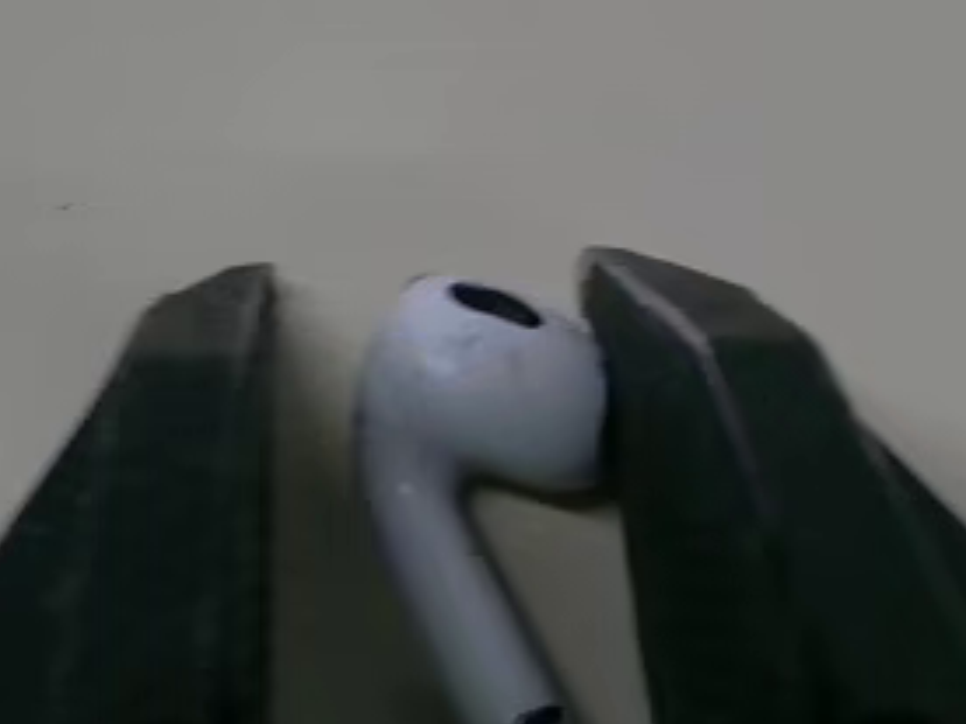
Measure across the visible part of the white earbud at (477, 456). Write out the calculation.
Real size ≈ 2.8 cm
Edges: (451, 701), (495, 287)
Apparent size = √((495 − 451)² + (701 − 287)²) = 416 px
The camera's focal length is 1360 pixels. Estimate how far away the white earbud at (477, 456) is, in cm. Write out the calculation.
Depth = focal length × real size ÷ apparent size = 1360 × 2.8 ÷ 416 = 9.2 cm
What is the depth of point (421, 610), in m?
0.09
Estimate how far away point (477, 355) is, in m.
0.09
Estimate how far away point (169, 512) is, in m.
0.07
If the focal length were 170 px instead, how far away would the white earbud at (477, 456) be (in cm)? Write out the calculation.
Depth = focal length × real size ÷ apparent size = 170 × 2.8 ÷ 416 = 1.1 cm
